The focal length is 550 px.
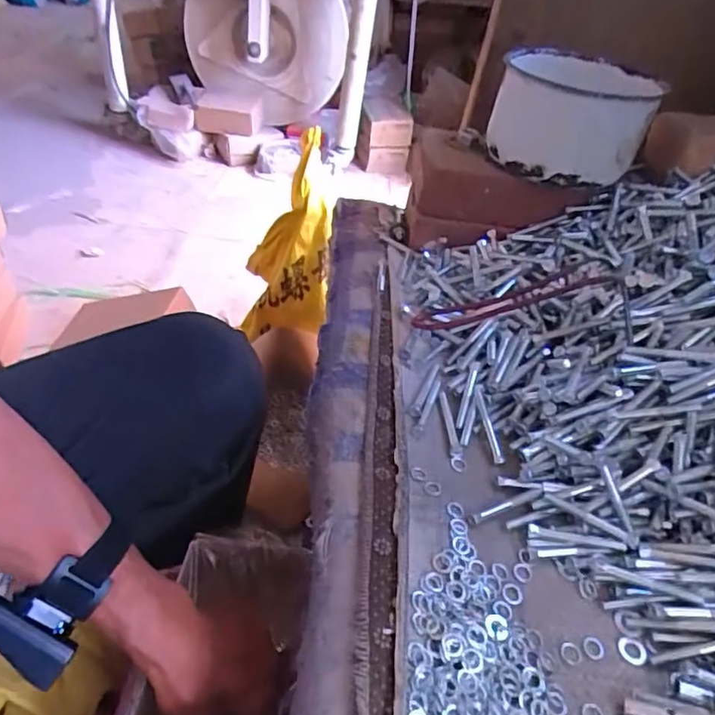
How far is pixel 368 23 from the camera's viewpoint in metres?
1.267

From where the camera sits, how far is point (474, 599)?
328 millimetres

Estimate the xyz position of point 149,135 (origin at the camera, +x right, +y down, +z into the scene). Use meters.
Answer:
(-0.672, -0.717, 1.743)

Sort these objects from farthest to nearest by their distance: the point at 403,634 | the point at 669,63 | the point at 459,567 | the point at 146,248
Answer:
the point at 146,248 > the point at 669,63 > the point at 459,567 > the point at 403,634

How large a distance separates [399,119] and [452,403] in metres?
1.519

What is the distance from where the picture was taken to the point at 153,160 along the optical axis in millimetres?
1727

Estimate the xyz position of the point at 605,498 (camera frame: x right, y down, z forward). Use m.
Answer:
(0.161, 0.092, 0.374)

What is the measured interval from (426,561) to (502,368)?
0.581 feet

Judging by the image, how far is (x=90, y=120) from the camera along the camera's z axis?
6.172 feet

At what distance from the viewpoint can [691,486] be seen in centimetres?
37.1

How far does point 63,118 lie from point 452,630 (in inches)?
89.88

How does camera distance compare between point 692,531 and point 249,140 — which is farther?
point 249,140

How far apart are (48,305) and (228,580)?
0.906m

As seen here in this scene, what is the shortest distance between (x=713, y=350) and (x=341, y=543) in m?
0.300

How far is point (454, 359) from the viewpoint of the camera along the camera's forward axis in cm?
46.8

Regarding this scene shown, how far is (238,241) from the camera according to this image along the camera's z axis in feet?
4.578

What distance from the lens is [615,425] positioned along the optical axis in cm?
40.1

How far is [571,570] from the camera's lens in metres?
0.356

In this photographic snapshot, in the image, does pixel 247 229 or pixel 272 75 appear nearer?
pixel 247 229

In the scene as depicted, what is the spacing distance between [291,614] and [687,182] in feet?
1.757

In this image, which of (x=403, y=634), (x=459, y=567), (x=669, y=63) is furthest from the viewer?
(x=669, y=63)

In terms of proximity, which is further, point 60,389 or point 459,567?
point 60,389

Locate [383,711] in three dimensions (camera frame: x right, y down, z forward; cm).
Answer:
(1.2, 17.5, 27.4)
